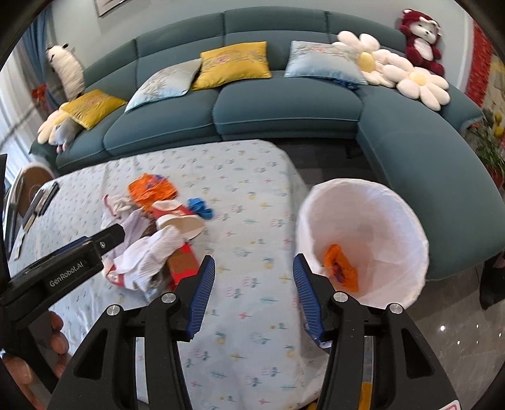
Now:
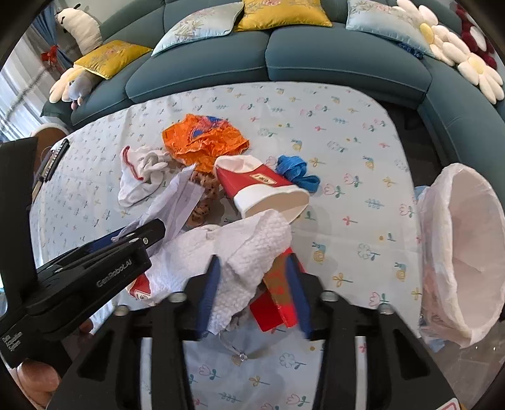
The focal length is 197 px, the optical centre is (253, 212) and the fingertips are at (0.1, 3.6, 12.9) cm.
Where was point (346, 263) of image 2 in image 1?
[226, 259]
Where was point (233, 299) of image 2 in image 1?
[151, 268]
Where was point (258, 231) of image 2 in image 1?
[163, 235]
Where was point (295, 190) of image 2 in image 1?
[187, 216]
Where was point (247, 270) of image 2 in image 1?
[156, 252]
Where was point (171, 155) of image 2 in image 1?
[133, 201]
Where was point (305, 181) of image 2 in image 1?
[204, 212]
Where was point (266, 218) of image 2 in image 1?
[167, 228]
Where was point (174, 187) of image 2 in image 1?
[130, 218]
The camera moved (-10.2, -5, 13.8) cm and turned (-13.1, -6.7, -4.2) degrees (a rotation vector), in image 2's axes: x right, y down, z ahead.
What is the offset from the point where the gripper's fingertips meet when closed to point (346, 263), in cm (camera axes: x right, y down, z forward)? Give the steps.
In image 1: (226, 259)
Lens distortion: too large to triangulate
Estimated depth ≈ 17.5 cm
Right of the camera ≈ 9.2 cm
Down from the camera ≈ 5.1 cm
From the fingertips = (right, down, depth) − fingertips = (9.2, 5.1, 17.5) − (0.1, 3.6, 12.9) = (9.1, 1.5, 4.6) cm
Between the fingers? no
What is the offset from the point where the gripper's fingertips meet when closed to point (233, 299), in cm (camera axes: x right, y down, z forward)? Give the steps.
In image 1: (151, 268)
Lens distortion: large, but it mostly cancels out here
Without the rotation = (151, 268) rotated by (13.1, 6.7, 4.2) degrees = (180, 214)
Disparity in y = 214 − 299 = -85 px
Pixels from centre = 214 − 212 = 2 px
Depth = (focal length × move down − pixels from centre × move ahead) ÷ disparity = (197 × (-5) − 2 × 13.8) ÷ (-85) = (-985 − 27.6) ÷ (-85) = -1012.6 ÷ (-85) = 11.9 cm
Right of the camera ≈ -1.4 cm
Down from the camera ≈ 5.7 cm
From the fingertips = (right, down, depth) − fingertips = (-1.4, 5.7, 11.9) − (0.1, 3.6, 12.9) = (-1.5, 2.1, -1.0) cm
Between the fingers? maybe
